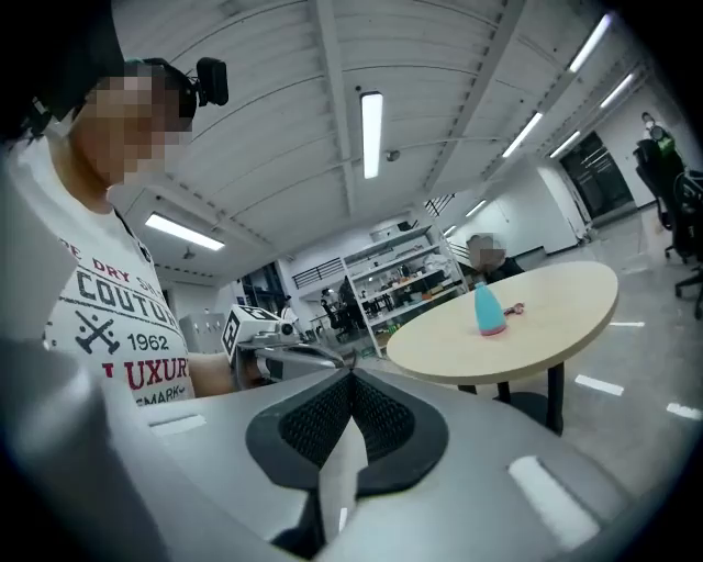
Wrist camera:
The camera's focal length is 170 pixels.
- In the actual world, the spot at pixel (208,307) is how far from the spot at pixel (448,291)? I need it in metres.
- 4.93 m.
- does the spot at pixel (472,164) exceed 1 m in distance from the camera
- Yes.
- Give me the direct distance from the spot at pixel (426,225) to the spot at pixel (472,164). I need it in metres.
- 2.12 m.
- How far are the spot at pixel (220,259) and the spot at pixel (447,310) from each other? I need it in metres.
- 3.87 m.
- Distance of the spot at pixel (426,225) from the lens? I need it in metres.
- 2.94 m.
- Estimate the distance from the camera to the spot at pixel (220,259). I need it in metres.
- 2.86 m.
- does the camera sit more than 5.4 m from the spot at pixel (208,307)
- No.
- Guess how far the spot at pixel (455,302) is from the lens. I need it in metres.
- 0.99 m.
